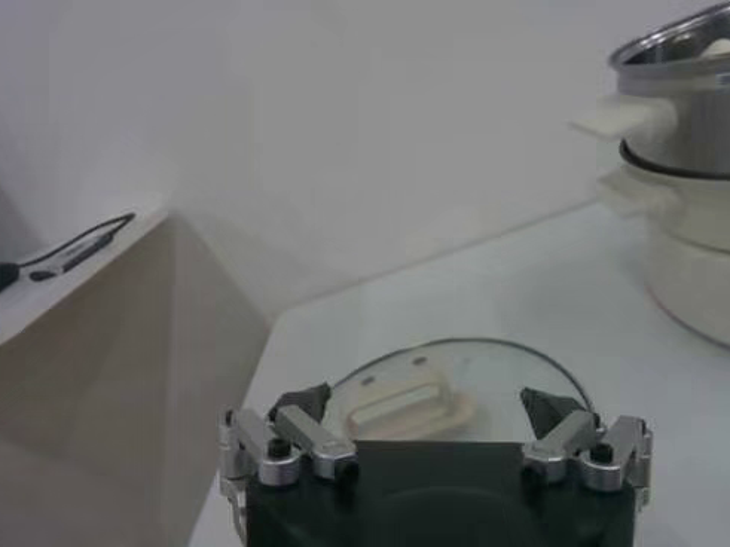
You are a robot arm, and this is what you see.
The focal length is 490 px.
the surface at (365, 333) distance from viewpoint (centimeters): 60
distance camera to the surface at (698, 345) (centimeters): 37
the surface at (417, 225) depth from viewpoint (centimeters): 70
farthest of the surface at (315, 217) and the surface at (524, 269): surface at (315, 217)
